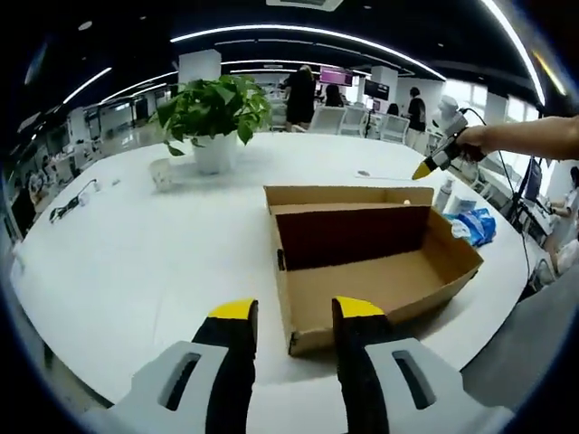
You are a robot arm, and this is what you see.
- So how far is the cardboard shoe box seen at [380, 271] from the small cup seen at [163, 172]?
1. 1.775 m
2. 0.991 m
3. 3.177 m
4. 0.554 m
- 4
- Could you estimate how much farther the potted plant seen at [213, 113] is from the camera than the big white table seen at [136, 262]?
1. 0.144 m
2. 0.240 m
3. 0.086 m
- 1
- Please tell me the depth of the spot at pixel [248, 70] as seen from the camera.
1. 4.829 m
2. 2.247 m
- 1
- Checking: how far is the lid seen at [348, 194] from my camera right now?
1. 1.187 m
2. 0.704 m
3. 0.417 m
4. 0.247 m
- 3
